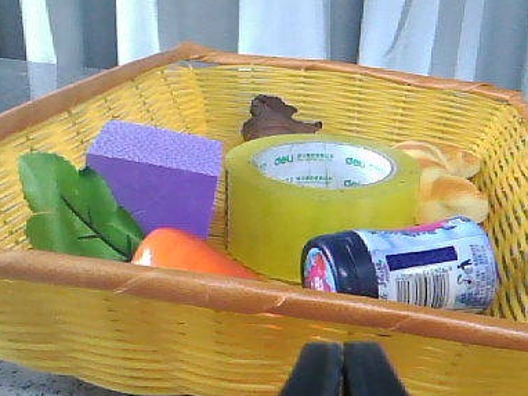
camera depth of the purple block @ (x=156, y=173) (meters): 0.319
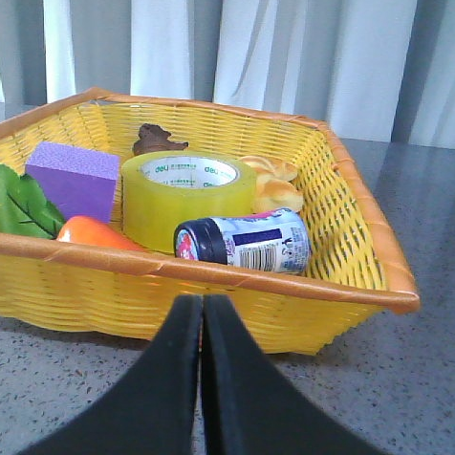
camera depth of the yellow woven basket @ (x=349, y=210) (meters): 0.329
